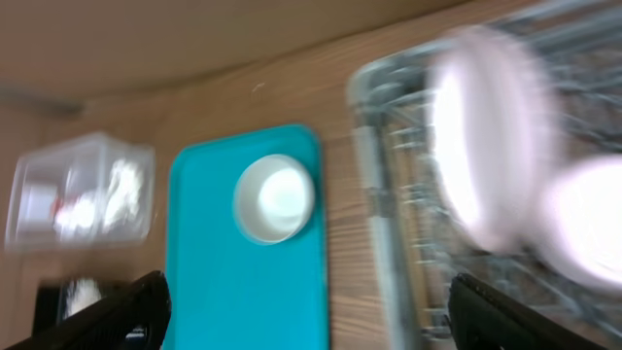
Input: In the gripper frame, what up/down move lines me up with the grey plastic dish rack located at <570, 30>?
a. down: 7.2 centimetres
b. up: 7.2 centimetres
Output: b
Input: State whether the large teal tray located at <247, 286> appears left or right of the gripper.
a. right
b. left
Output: b
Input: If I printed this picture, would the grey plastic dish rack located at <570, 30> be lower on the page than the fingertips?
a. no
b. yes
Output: a
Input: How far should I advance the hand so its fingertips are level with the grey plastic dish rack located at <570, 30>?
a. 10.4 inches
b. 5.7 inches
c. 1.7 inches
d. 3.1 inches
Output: a
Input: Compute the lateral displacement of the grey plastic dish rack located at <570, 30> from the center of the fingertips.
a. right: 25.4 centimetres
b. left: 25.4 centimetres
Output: a
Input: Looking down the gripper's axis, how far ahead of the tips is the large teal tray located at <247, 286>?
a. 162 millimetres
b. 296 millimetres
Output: b
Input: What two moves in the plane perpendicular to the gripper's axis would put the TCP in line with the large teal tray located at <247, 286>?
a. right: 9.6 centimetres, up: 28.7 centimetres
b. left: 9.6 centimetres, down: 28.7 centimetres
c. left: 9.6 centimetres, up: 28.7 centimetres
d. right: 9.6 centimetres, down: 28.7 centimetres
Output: b
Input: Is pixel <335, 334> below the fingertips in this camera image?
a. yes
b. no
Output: a
